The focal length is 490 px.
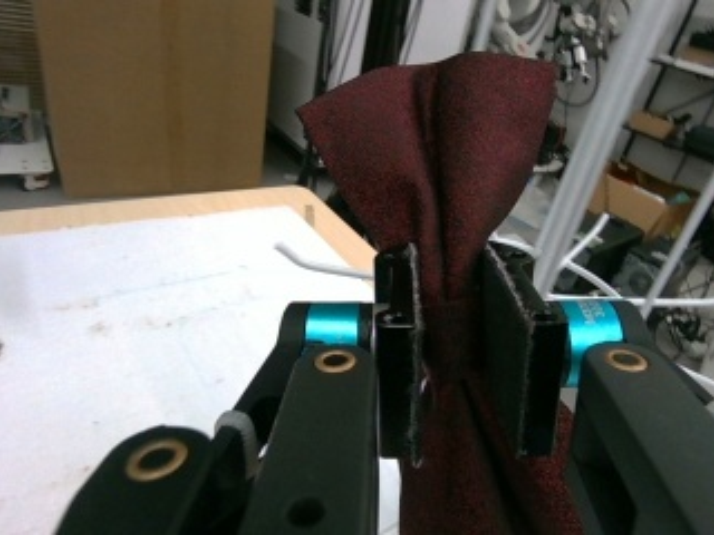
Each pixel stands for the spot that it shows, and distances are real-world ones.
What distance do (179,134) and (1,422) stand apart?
178.6cm

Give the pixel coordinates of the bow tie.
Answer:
(451, 143)

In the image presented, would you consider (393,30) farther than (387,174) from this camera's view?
Yes

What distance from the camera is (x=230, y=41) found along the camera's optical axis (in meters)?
1.885

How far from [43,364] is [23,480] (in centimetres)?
10.3

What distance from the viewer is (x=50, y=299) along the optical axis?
1.508 ft

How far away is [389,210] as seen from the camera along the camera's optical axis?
0.110 meters

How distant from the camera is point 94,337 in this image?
1.401 feet

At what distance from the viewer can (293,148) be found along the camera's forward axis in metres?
2.664

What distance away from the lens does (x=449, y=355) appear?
0.333ft

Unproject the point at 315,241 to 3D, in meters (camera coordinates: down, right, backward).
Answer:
(-0.032, -0.050, -0.619)

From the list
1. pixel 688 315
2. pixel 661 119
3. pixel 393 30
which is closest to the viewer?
pixel 393 30

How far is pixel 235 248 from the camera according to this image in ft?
1.894

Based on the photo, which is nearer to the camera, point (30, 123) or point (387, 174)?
point (387, 174)

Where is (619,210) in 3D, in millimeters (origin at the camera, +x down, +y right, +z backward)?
(-276, 1270, -2240)

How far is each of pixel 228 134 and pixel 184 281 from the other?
5.539ft

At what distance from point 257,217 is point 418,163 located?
1.857 feet

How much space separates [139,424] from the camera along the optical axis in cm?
36.2
